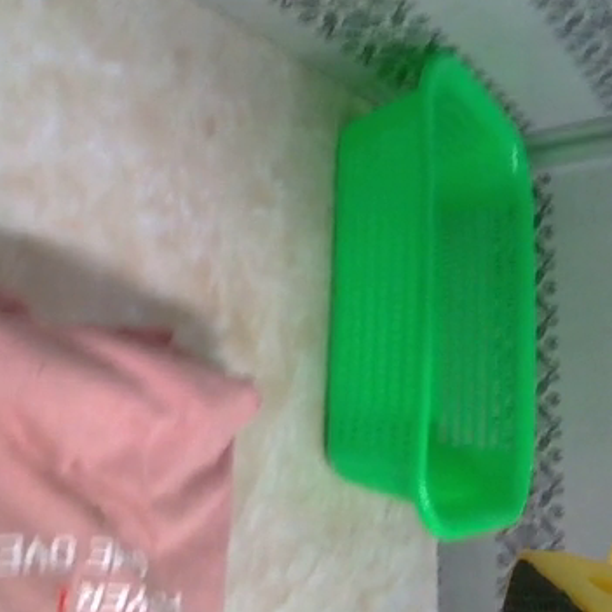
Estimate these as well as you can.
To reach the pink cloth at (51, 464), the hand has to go left.
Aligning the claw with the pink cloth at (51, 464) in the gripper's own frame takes 0.071 m to the left and 0.110 m down.
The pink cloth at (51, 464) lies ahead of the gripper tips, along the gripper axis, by 0.172 m.
